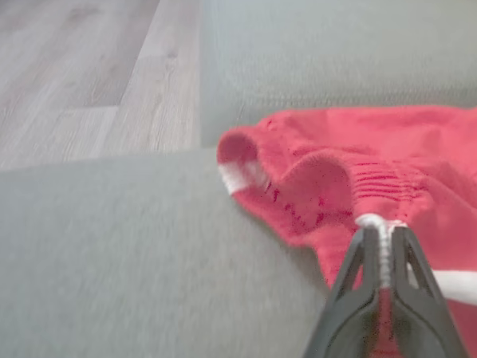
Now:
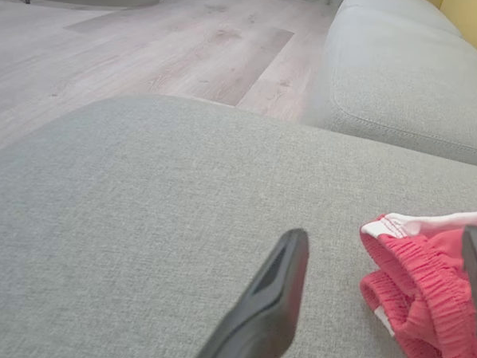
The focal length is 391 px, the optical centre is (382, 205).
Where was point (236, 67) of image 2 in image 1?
[106, 52]
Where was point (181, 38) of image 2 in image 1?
[26, 37]
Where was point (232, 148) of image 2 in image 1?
[50, 288]
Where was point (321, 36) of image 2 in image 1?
out of view
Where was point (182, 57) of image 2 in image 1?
[34, 61]
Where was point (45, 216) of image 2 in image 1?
out of view
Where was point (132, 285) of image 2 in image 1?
out of view
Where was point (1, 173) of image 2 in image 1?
out of view
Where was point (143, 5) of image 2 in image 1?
out of view
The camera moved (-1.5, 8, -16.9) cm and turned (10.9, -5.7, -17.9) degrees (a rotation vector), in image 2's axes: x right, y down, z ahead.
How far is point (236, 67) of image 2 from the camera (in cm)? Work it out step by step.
In image 1: (106, 52)
Lens distortion: too large to triangulate
Depth by eye: about 156.2 cm
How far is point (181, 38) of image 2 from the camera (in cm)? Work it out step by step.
In image 1: (26, 37)
Lens distortion: too large to triangulate
Depth by eye: about 164.9 cm
